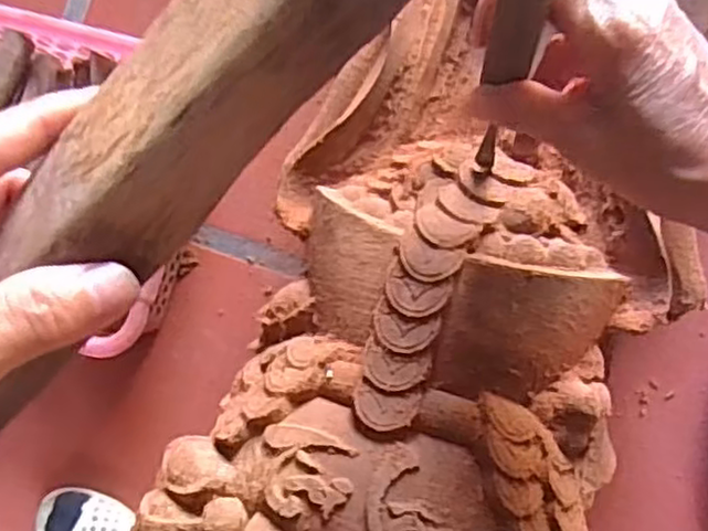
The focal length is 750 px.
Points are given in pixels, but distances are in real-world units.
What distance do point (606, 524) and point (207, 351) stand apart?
0.354 m

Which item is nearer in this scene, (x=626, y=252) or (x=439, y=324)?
(x=439, y=324)

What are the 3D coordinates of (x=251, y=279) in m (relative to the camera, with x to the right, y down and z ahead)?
(-0.084, 0.014, 0.638)

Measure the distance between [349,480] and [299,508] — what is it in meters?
0.031

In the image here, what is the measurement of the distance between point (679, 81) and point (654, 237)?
0.530 ft

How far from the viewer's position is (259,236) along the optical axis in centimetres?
64.1

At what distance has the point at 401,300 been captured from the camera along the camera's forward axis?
0.395 meters

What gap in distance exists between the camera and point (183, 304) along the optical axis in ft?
2.121

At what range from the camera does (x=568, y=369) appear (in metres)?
0.411

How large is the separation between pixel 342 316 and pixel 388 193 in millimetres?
81

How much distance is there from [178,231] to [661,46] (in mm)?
184

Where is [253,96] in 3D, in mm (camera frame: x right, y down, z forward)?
(-28, -48, 227)

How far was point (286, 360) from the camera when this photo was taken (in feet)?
1.411

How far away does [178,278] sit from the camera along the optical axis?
2.126 feet

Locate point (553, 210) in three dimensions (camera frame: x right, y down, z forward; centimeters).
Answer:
(11.3, -3.0, 42.5)

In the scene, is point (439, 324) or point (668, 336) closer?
point (439, 324)

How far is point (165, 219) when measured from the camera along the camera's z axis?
237 millimetres

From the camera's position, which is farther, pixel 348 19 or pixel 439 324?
pixel 439 324

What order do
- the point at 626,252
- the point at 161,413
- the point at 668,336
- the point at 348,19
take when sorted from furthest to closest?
the point at 161,413
the point at 668,336
the point at 626,252
the point at 348,19

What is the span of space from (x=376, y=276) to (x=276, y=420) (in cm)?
9.6

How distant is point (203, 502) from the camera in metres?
0.409

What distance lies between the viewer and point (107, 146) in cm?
22.7

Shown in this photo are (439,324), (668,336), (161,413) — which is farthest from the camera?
(161,413)
